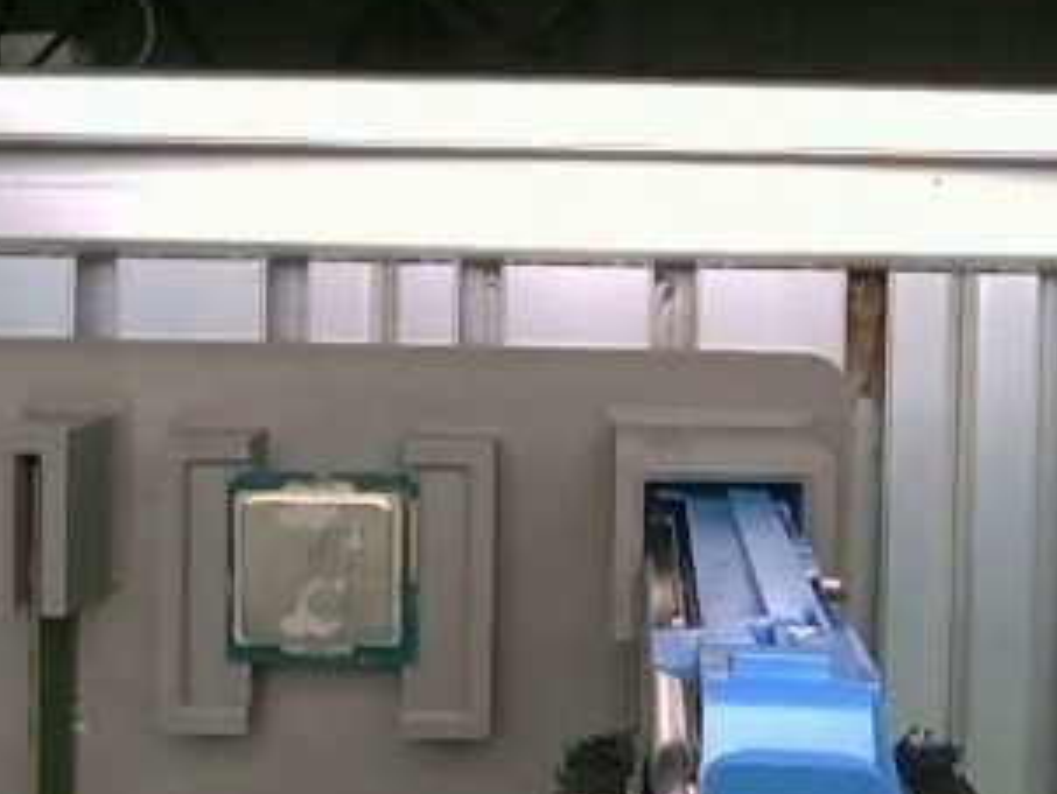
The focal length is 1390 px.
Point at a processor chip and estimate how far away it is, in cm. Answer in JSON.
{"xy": [320, 543], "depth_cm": 26.6}
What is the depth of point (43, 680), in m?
0.270
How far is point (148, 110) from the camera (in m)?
0.285
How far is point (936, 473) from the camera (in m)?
0.287
